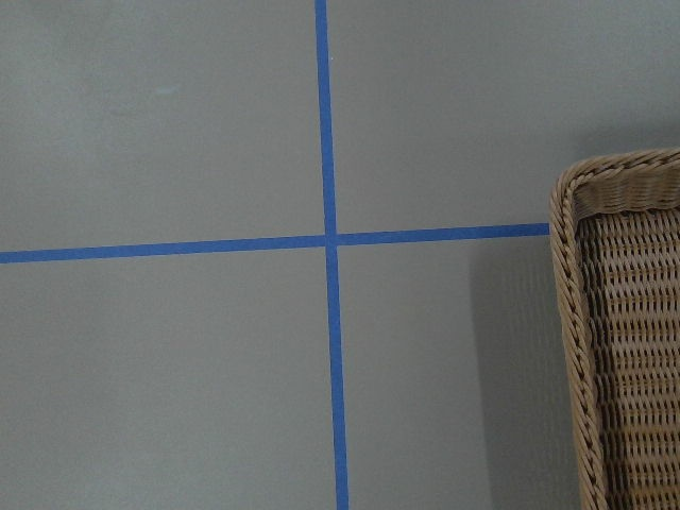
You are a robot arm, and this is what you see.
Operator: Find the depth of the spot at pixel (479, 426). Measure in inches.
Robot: Estimated at 15.5 in.
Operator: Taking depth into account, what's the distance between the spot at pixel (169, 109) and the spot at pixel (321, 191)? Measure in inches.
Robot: It's about 6.1 in.
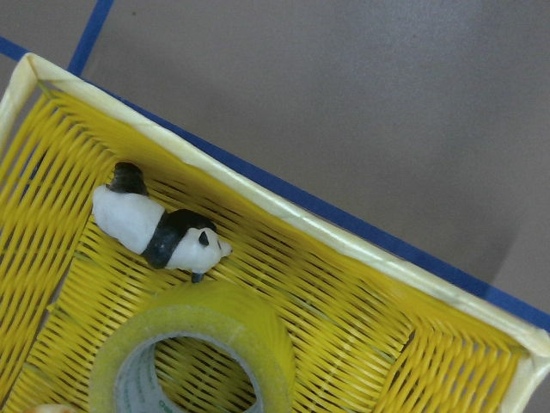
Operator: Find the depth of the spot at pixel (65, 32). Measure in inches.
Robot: Estimated at 10.2 in.
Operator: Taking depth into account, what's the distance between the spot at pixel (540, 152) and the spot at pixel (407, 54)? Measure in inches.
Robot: It's about 4.0 in.
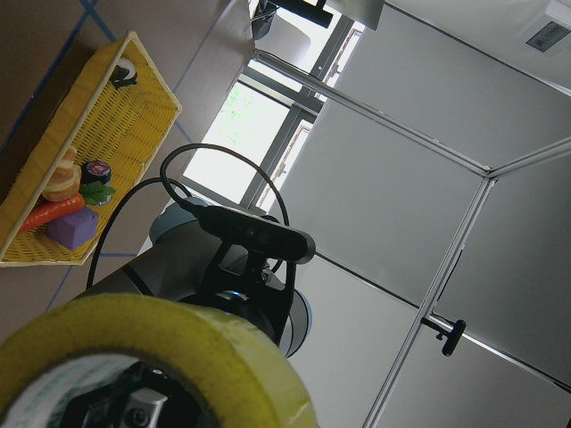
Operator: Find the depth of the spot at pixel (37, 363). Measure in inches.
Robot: Estimated at 5.1 in.
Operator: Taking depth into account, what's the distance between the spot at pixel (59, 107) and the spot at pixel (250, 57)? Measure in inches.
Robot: It's about 35.1 in.
